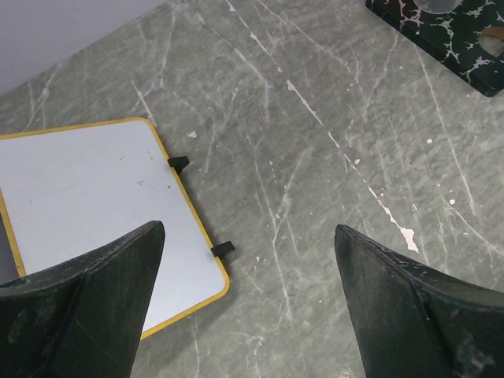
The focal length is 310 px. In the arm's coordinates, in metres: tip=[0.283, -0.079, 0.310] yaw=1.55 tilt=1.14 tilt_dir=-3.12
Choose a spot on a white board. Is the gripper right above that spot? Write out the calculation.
White board: pixel (79, 185)
Going straight down, the gripper lands at: (274, 261)
Error right in the image ≈ -0.244 m
Error up in the image ≈ 0.090 m
Image right, in the arm's axes = (cos(yaw), sin(yaw)) = (cos(1.55), sin(1.55)) = (0.021, 1.000)
Image up, in the arm's axes = (-sin(yaw), cos(yaw)) = (-1.000, 0.021)
Move = error right × image right + error up × image up = -0.244 × (0.021, 1.000) + 0.090 × (-1.000, 0.021) = (-0.095, -0.242) m
New position = tip + move = (0.283, -0.079) + (-0.095, -0.242) = (0.188, -0.321) m
Distance to move = √((-0.095)² + (-0.242)²) = 0.260 m
Lined up (within 0.02 m)? 0.260 ≥ 0.02, so no
